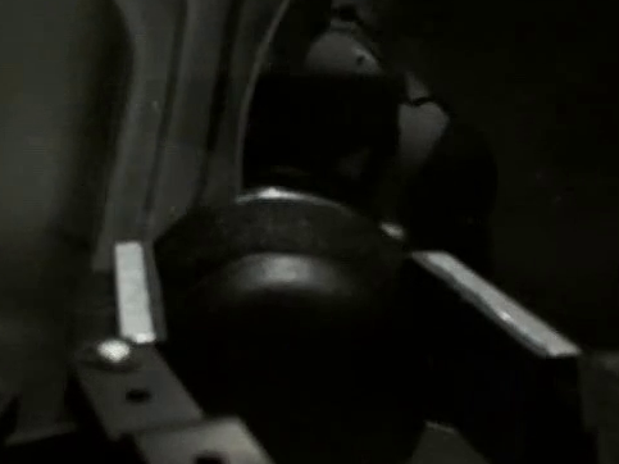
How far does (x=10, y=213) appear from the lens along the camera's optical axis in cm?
63.0

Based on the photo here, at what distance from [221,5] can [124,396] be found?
297 mm

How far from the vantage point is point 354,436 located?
16.4cm

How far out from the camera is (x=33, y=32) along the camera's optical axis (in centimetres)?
56.2

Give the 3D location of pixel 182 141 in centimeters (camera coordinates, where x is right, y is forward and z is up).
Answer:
(-5.7, 42.1, 4.1)

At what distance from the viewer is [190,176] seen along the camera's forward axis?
430mm

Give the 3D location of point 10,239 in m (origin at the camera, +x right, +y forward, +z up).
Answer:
(-0.210, 0.640, -0.006)

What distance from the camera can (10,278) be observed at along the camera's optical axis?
2.150 ft

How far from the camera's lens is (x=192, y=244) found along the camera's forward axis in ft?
0.560

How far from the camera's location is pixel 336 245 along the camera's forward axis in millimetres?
173

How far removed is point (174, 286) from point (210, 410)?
0.87 inches

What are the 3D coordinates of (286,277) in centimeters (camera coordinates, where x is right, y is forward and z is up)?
(-0.4, 16.3, -0.8)

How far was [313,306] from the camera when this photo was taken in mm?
162

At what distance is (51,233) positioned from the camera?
0.639 meters
